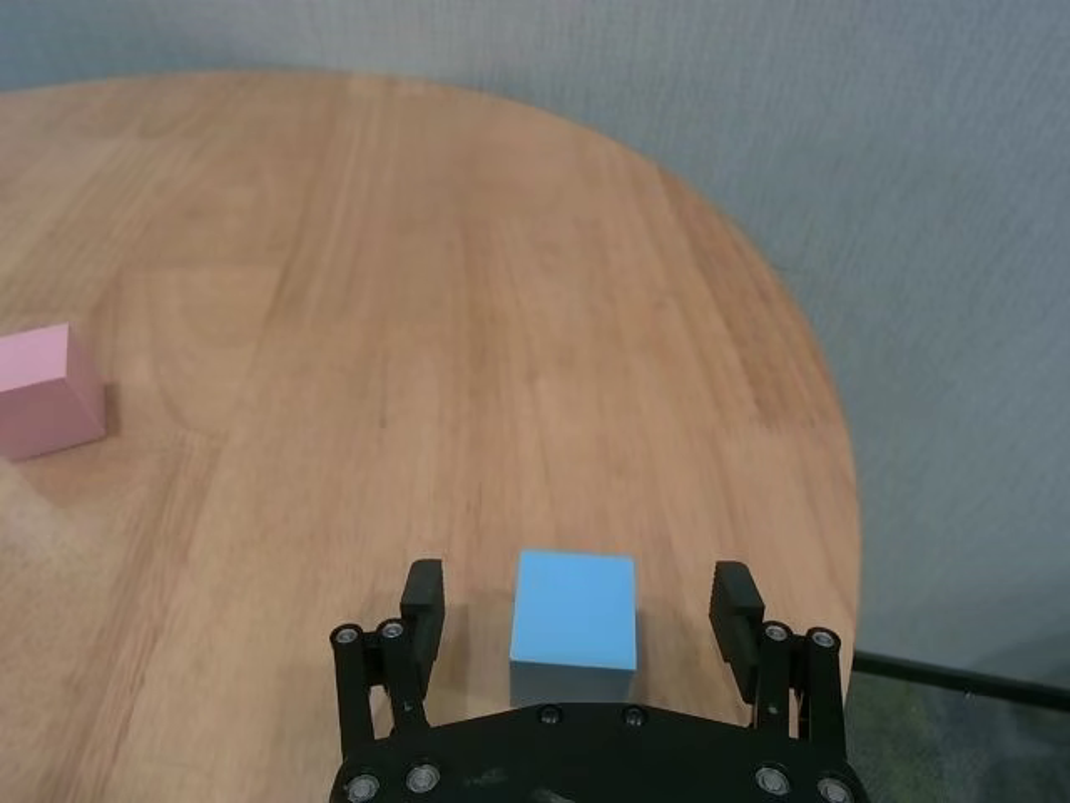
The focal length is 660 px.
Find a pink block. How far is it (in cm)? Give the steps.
Location: (50, 383)
Edge pixels: (52, 327), (52, 450)
Span in pixels = 450 - 327 = 123 px
Real span: about 4.3 cm
Depth = focal length * real span / span in pixels = 660 * 4.3 / 123 = 23.1 cm
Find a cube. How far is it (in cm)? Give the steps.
Location: (574, 609)
Edge pixels: (514, 628), (636, 628)
Span in pixels = 636 - 514 = 122 px
Real span: about 2.9 cm
Depth = focal length * real span / span in pixels = 660 * 2.9 / 122 = 15.7 cm
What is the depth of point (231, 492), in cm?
22.0
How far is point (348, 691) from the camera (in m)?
0.128
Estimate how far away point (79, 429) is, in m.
0.228
